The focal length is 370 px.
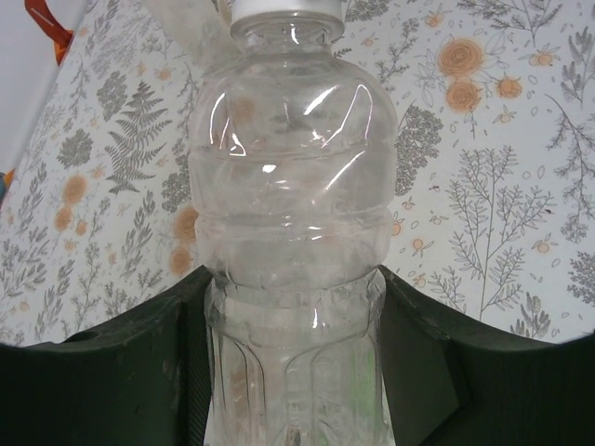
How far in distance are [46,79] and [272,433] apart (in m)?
0.672

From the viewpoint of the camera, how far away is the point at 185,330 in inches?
3.91

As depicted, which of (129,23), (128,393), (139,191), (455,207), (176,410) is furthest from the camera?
(129,23)

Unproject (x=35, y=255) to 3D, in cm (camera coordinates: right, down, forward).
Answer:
(-34.3, 4.3, 47.9)

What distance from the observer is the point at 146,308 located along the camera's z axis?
96 mm

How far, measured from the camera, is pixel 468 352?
0.061 m

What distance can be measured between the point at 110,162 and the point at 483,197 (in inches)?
17.21

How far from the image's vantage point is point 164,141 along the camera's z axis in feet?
1.467

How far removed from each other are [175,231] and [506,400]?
0.396m

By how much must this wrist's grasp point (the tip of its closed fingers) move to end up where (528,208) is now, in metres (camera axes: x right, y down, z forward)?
(0.194, -0.031, 0.152)

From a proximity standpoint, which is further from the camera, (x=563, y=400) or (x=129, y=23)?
(x=129, y=23)

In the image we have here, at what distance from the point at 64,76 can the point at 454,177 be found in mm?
563

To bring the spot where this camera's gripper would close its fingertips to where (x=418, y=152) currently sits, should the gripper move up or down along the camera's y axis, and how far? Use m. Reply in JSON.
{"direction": "up", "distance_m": 0.085}

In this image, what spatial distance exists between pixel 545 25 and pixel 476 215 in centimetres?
18.8

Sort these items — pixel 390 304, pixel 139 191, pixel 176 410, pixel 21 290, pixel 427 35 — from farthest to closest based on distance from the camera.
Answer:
1. pixel 21 290
2. pixel 139 191
3. pixel 427 35
4. pixel 390 304
5. pixel 176 410

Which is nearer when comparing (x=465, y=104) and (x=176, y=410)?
(x=176, y=410)

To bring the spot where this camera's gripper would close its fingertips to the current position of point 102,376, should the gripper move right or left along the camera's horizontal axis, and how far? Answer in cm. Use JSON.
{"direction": "left", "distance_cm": 3.3}

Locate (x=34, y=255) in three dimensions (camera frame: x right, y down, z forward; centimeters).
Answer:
(-34.5, 4.2, 47.9)

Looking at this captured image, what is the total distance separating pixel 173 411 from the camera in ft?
0.297

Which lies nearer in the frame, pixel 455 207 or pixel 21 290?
pixel 455 207

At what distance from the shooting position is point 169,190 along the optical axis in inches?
16.86

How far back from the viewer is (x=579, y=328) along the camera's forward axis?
272 millimetres

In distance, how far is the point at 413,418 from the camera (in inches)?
3.61

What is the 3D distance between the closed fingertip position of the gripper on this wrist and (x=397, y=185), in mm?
221

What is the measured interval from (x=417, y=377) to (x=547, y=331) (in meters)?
0.256

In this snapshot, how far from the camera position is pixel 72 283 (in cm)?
44.7

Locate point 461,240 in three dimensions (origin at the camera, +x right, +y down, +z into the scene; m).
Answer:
(0.144, 0.014, 0.313)
